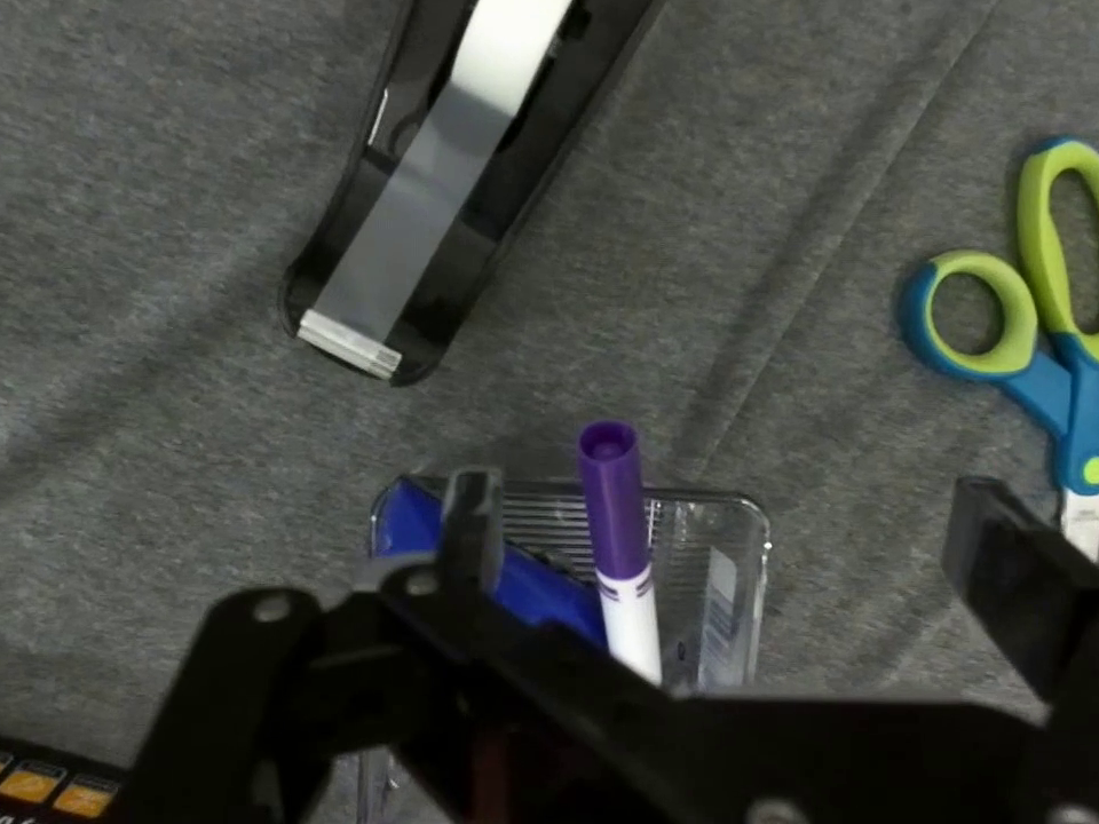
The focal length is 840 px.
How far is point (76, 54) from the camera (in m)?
0.251
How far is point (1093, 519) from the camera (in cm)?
30.2
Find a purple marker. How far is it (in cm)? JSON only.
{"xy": [608, 438], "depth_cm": 18.6}
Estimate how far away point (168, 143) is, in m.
0.257
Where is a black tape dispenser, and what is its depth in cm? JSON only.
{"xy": [501, 66], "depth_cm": 20.9}
